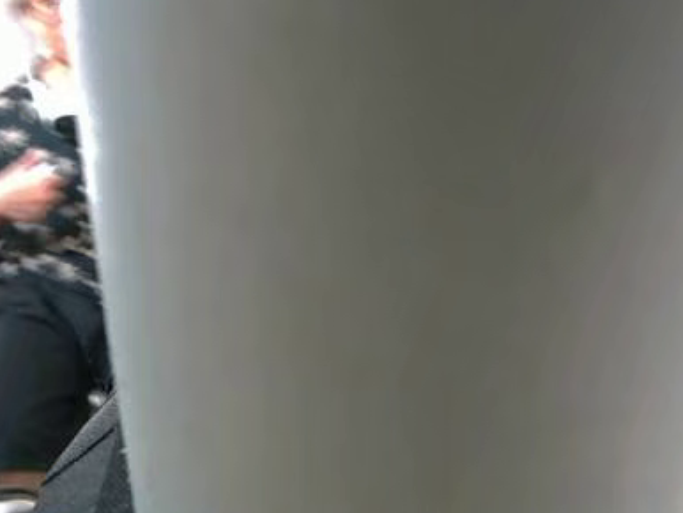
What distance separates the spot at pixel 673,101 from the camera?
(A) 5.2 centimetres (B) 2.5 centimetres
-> A
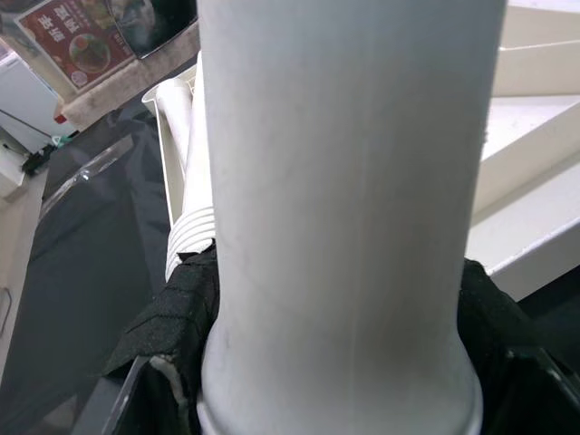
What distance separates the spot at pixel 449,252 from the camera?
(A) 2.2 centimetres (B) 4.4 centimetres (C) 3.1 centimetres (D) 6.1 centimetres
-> D
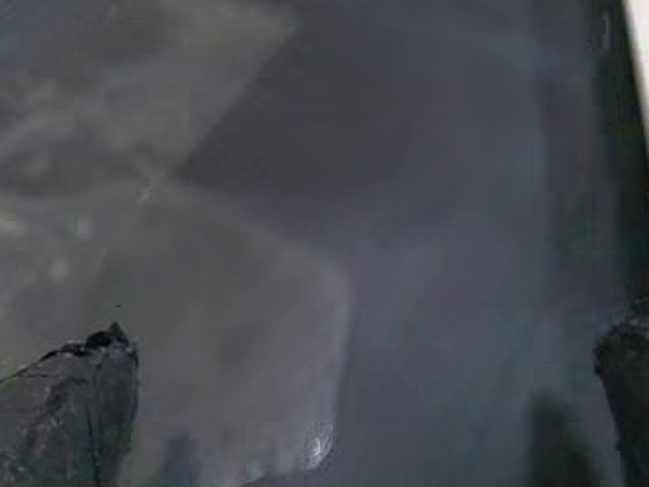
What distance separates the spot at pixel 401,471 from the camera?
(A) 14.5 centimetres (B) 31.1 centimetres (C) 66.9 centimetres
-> A
